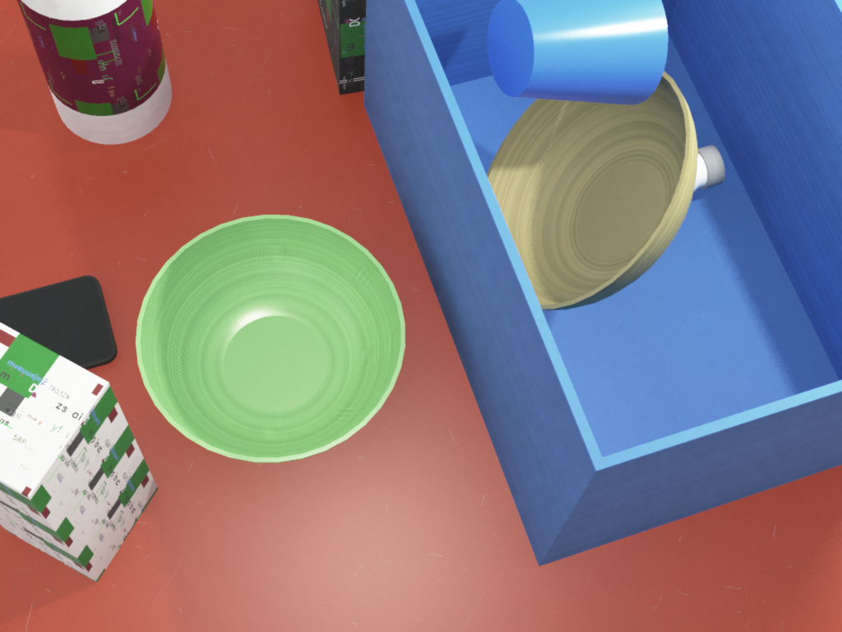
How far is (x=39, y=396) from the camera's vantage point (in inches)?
27.47

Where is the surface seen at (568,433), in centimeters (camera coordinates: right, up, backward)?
(8.0, -6.4, -71.4)

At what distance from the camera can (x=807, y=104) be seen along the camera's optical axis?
0.879 meters

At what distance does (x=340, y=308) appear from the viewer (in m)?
0.936

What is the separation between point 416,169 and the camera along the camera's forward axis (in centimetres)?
90.0

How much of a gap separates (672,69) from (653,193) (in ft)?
0.733

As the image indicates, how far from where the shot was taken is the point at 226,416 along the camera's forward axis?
2.968 feet

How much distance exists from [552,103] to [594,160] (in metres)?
0.048

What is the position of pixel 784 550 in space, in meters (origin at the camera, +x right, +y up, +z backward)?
(0.248, -0.159, -0.897)

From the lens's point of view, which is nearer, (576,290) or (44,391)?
(44,391)

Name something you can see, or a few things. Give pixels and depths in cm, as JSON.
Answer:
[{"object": "cup", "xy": [578, 49], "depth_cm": 78.4}, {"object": "bowl", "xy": [595, 191], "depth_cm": 90.1}]

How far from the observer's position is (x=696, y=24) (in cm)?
100.7

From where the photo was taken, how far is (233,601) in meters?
0.864

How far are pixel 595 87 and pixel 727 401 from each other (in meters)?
0.263

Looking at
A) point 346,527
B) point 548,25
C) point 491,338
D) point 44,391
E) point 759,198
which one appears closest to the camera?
point 44,391

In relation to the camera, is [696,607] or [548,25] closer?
[548,25]

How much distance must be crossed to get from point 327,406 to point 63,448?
0.840 ft

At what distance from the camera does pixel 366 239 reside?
97.5 centimetres
